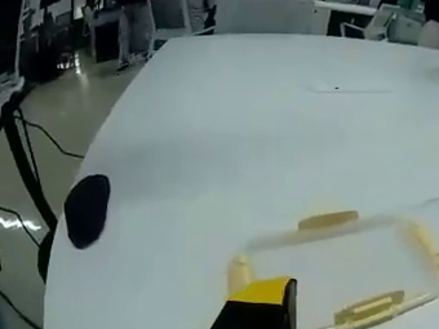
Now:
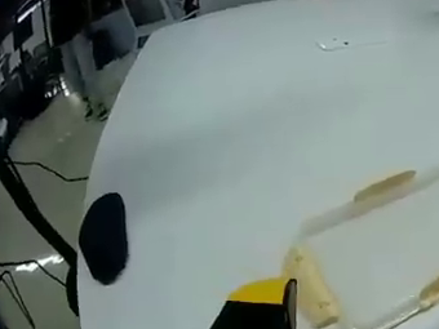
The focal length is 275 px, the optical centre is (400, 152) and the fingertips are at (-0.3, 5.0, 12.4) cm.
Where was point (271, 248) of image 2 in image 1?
[219, 253]
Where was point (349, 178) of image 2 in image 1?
[302, 209]
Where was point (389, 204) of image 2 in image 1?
[330, 239]
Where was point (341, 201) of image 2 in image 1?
[287, 227]
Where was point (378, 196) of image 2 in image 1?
[321, 230]
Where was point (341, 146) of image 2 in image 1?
[303, 180]
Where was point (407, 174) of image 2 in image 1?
[349, 214]
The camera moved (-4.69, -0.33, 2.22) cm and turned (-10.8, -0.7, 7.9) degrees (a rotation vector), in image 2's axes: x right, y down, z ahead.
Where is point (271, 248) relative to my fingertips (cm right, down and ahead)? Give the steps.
Match in image 1: (219, 253)
Lens distortion: too large to triangulate
Estimated depth ≈ 19.7 cm
Right of the camera ≈ -10.5 cm
Down from the camera ≈ 7.8 cm
From the fingertips = (right, down, depth) − fingertips = (-10.5, 7.8, 19.7) − (-0.3, 5.0, 12.4) = (-10.2, 2.8, 7.3) cm
Would the fingertips close on that exact spot? no
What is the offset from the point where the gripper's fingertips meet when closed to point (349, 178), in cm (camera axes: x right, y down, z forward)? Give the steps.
Match in image 1: (302, 209)
Lens distortion: too large to triangulate
Estimated depth ≈ 26.7 cm
Right of the camera ≈ -5.1 cm
Down from the camera ≈ 2.5 cm
From the fingertips = (right, down, depth) − fingertips = (-5.1, 2.5, 26.7) − (-0.3, 5.0, 12.4) = (-4.8, -2.5, 14.3) cm
Would the fingertips close on that exact spot? no
